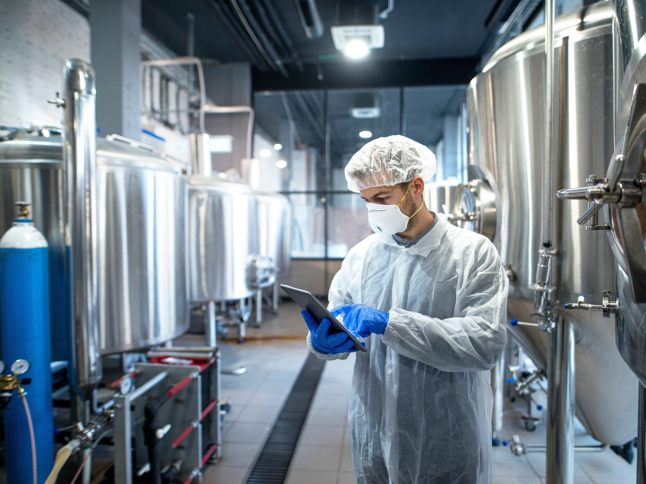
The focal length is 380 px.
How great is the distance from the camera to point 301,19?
13.2ft

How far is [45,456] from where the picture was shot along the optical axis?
61.7 inches

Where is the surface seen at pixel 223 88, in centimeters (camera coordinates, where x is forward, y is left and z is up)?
(593, 152, 236)

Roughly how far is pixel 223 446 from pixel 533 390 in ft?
5.54

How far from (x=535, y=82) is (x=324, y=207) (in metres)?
5.22

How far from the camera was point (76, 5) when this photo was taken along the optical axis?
338 centimetres

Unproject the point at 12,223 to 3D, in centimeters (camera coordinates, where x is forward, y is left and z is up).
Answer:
(167, 132, 8)

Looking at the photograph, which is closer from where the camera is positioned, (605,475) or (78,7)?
(605,475)

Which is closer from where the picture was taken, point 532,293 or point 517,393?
point 532,293

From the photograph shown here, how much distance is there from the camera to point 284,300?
6610mm

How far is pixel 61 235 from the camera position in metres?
1.71

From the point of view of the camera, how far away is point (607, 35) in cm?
119

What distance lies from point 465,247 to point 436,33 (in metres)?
4.61

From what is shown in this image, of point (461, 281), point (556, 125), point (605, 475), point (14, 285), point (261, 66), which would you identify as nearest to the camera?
point (461, 281)

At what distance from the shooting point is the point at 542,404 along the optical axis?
2730 mm

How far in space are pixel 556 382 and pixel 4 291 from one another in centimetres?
208

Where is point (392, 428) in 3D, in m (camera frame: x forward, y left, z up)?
(1.09, -0.20, -0.53)

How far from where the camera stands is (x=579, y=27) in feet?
4.05

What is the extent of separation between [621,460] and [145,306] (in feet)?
8.50

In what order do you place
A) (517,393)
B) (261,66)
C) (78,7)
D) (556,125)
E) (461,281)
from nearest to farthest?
(461,281)
(556,125)
(517,393)
(78,7)
(261,66)

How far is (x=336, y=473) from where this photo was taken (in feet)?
6.46

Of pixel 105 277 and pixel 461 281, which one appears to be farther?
pixel 105 277

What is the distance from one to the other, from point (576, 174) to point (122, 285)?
190 cm
